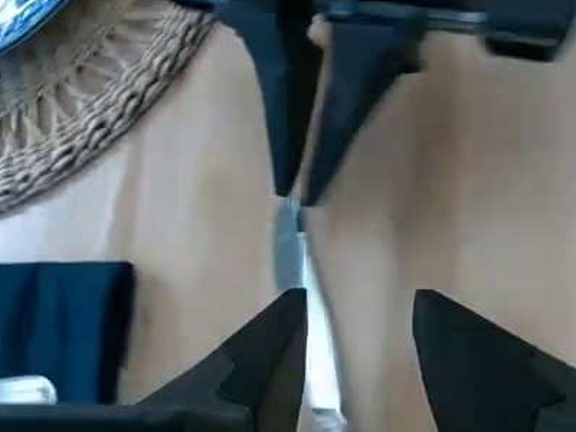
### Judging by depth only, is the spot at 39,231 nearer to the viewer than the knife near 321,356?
No

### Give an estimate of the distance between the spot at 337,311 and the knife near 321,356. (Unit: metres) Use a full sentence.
The distance from the spot at 337,311 to the knife near 321,356 is 0.021m.

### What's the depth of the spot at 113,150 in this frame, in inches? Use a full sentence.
Along the camera's viewing axis, the spot at 113,150 is 10.8in out.

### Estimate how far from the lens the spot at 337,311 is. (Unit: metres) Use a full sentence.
The spot at 337,311 appears at a camera distance of 0.209m.

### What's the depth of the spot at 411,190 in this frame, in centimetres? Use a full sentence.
The spot at 411,190 lies at roughly 22.1cm from the camera.

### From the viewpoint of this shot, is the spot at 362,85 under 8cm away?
No

